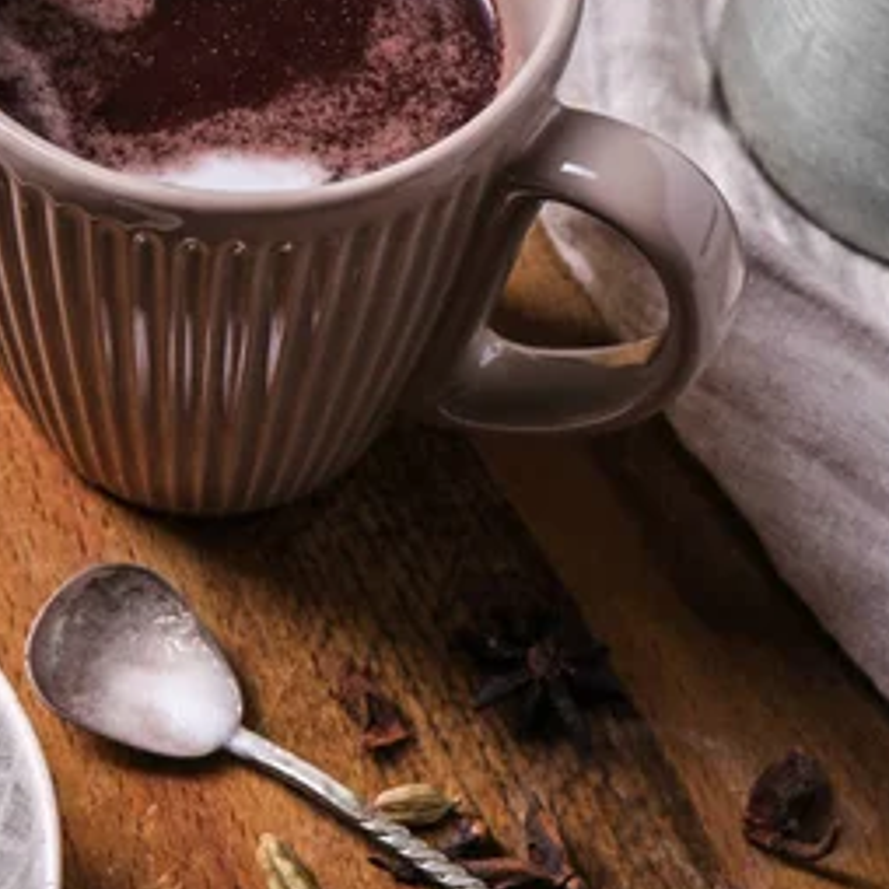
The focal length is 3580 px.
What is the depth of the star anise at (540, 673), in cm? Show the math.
Opposite edges: (465, 671), (615, 672)
Physical size ≈ 2.2 cm
Size in pixels = √((615 - 465)² + (672 - 671)²) = 150 px
Distance from the camera = focal length × physical size / size in pixels = 3580 × 2.2 / 150 = 52.5 cm
